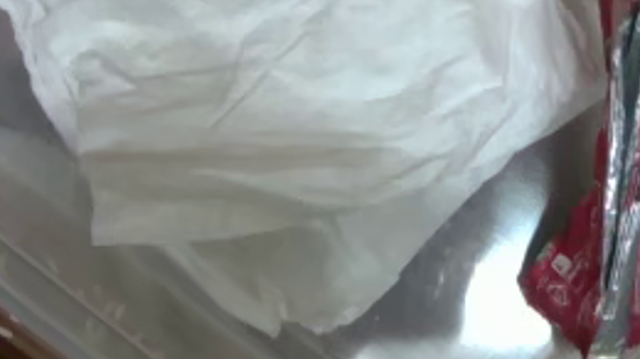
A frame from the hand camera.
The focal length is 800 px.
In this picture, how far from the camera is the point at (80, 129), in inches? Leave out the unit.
9.1

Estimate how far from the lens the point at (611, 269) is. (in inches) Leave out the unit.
8.5

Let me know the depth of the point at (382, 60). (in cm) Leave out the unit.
22.9

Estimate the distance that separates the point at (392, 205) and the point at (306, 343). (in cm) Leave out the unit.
6.0

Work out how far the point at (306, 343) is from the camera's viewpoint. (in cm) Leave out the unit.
26.7

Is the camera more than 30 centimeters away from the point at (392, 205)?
No.

